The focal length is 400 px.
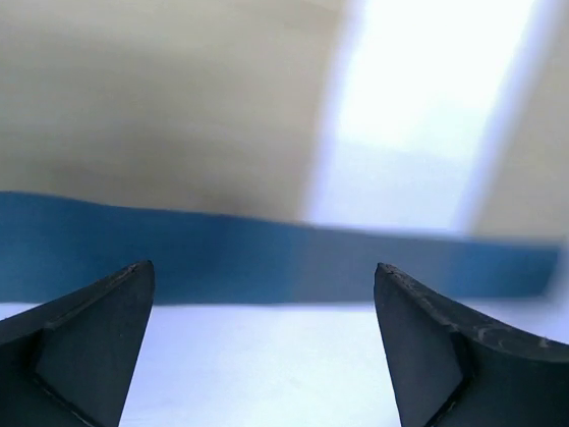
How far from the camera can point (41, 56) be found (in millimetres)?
177

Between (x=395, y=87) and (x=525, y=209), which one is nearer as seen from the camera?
(x=395, y=87)

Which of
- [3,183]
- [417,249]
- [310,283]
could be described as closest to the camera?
[3,183]

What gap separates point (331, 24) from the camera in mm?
221

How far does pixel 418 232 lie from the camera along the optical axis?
12.09 inches

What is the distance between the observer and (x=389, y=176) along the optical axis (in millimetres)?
276

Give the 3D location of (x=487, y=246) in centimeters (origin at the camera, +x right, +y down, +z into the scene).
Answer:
(17.4, 2.8, 34.4)

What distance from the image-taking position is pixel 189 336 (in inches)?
10.56

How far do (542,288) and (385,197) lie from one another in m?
0.241

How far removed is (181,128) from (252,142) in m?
0.041

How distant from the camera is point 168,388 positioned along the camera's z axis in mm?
279

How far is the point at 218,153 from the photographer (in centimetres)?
22.5

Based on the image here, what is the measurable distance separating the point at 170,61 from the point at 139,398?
0.732 feet

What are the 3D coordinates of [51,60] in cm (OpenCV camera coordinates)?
(-10.6, -6.9, 18.0)

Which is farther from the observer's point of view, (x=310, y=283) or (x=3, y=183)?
(x=310, y=283)

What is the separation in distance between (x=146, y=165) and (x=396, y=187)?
0.167 meters

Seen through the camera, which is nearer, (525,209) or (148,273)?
(148,273)

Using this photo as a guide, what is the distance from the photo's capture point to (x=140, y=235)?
0.745ft

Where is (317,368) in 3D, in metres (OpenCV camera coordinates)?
(0.027, 0.128, 0.327)

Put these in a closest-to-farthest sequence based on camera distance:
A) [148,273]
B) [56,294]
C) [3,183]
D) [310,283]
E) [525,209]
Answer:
[148,273], [3,183], [56,294], [310,283], [525,209]

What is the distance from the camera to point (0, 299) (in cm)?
21.1

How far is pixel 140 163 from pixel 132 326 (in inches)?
4.31

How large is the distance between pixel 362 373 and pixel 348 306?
8.3 cm
